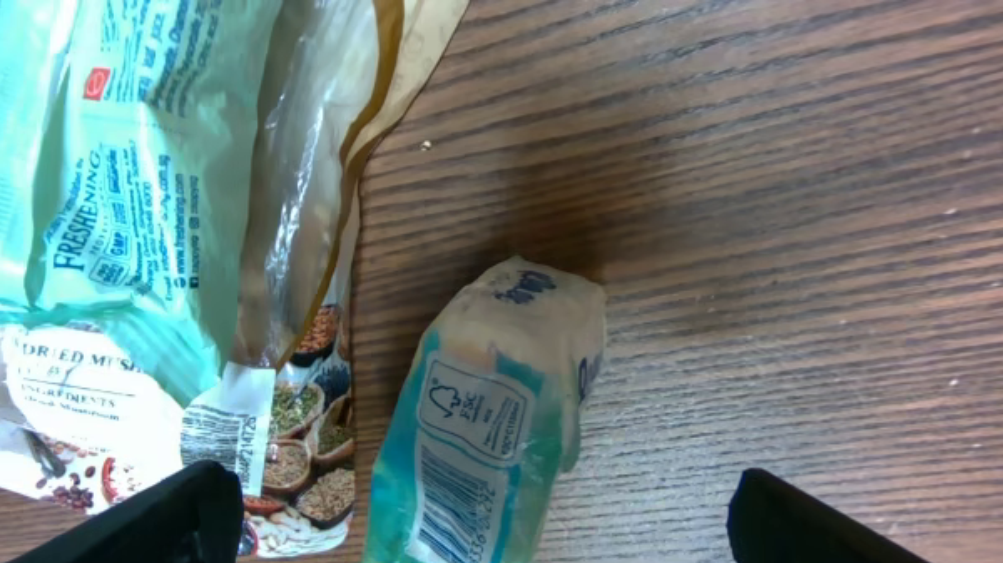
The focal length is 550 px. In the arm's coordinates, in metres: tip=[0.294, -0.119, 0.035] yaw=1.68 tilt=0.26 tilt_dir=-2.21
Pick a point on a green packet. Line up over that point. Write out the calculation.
Green packet: at (101, 91)
Going straight down, the gripper lands at: (474, 494)
Gap right in the picture ~ -0.054 m
Gap up in the picture ~ 0.065 m
Picture right, in the arm's axes = (cos(yaw), sin(yaw)) = (cos(1.68), sin(1.68)) = (-0.109, 0.994)
Picture up, in the arm's axes = (-sin(yaw), cos(yaw)) = (-0.994, -0.109)
Move = gap right * picture right + gap up * picture up = -0.054 * (-0.109, 0.994) + 0.065 * (-0.994, -0.109) = (-0.059, -0.061) m
New position = tip + move = (0.294, -0.119) + (-0.059, -0.061) = (0.235, -0.180) m
Distance to move = sqrt((-0.059)**2 + (-0.061)**2) = 0.085 m
Lined up already (within 0.02 m)? 0.085 >= 0.02, so no
